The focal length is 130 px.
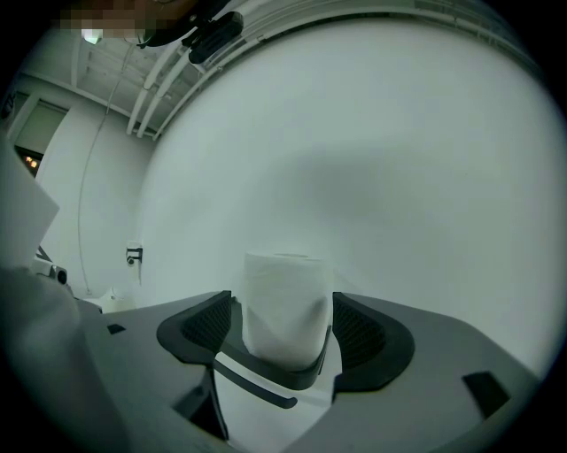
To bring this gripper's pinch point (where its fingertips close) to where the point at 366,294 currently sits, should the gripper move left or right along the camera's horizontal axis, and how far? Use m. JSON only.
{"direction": "right", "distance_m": 0.106}

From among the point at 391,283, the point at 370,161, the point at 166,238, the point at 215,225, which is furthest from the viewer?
the point at 166,238

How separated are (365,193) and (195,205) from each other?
1.279 feet

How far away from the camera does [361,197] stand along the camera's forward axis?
0.155 m

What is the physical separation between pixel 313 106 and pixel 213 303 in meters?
0.332

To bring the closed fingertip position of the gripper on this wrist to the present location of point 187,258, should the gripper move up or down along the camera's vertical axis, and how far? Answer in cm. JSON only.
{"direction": "down", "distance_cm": 3.6}

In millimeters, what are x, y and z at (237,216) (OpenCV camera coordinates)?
(-87, -19, 245)

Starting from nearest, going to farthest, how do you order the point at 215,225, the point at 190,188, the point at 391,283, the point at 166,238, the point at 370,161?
the point at 391,283 → the point at 370,161 → the point at 215,225 → the point at 190,188 → the point at 166,238

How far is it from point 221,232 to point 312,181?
0.660 ft

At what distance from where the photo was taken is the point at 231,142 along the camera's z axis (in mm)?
302

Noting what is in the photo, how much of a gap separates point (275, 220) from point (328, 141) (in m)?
0.153

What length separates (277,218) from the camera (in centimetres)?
20.5

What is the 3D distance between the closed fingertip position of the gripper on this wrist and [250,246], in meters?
0.126

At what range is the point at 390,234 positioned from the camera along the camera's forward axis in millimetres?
134

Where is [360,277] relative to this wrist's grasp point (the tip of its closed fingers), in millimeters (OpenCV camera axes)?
(99, 9, 36)

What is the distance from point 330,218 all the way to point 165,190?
2.399 ft

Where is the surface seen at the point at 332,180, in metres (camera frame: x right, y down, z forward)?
(0.069, -0.065, 0.175)

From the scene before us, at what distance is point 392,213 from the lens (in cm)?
13.5

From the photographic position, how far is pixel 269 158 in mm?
233

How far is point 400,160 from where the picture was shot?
5.30 inches

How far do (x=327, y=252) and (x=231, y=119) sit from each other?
18.14 inches

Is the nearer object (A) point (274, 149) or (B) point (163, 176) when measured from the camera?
(A) point (274, 149)

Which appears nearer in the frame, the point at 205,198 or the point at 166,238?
the point at 205,198

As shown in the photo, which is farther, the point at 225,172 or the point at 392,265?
the point at 225,172

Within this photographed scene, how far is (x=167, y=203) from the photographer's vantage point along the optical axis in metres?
0.453

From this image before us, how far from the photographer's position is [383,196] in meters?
0.143

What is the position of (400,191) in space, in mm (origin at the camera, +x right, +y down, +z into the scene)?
(146, -43, 133)
